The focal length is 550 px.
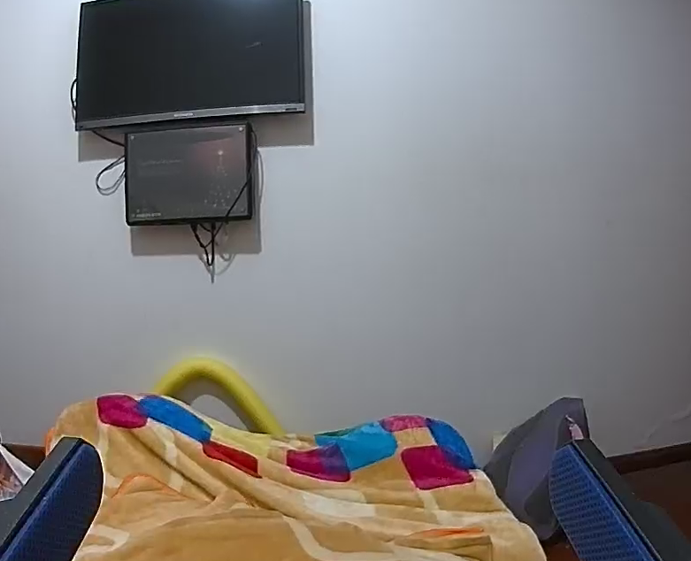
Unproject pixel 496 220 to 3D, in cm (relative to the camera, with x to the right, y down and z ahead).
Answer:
(47.9, -18.9, 168.1)

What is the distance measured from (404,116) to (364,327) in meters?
0.67

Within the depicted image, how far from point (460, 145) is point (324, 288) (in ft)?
2.03

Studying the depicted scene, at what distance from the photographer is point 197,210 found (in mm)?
1563

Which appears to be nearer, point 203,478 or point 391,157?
point 203,478

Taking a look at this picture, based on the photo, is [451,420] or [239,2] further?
[451,420]

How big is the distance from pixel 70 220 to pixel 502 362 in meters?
1.49

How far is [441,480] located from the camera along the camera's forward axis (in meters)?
0.89

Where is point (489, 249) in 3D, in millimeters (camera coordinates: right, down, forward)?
(456, -100, 1689)

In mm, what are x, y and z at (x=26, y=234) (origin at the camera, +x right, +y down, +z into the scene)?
(-1069, -160, 1612)

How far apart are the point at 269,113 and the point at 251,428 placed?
968 mm

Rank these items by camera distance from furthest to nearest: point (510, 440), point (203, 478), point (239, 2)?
point (510, 440)
point (239, 2)
point (203, 478)

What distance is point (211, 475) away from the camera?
0.83m

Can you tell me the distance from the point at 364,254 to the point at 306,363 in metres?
0.39

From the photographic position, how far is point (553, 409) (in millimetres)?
1590

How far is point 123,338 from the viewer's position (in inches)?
65.57

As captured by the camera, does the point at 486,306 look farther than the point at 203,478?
Yes

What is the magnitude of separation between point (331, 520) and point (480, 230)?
1.14 meters

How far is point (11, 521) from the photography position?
84 mm

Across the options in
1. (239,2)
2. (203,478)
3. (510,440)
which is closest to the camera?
(203,478)

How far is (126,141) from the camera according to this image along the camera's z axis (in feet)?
5.04

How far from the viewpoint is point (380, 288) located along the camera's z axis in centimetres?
168.6

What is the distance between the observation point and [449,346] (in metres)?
1.72
